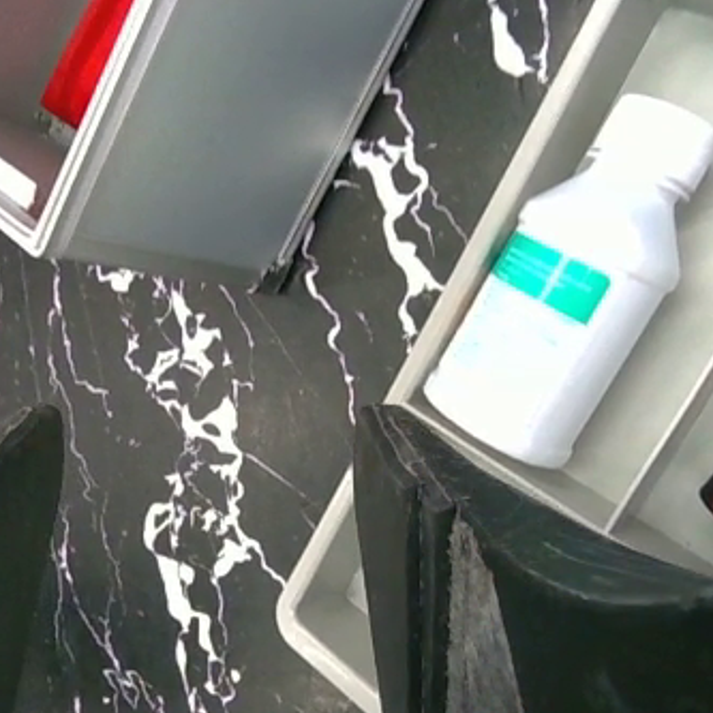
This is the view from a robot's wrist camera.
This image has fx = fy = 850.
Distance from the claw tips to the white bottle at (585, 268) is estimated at 4.7 in.
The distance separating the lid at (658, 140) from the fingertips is 5.8 in.
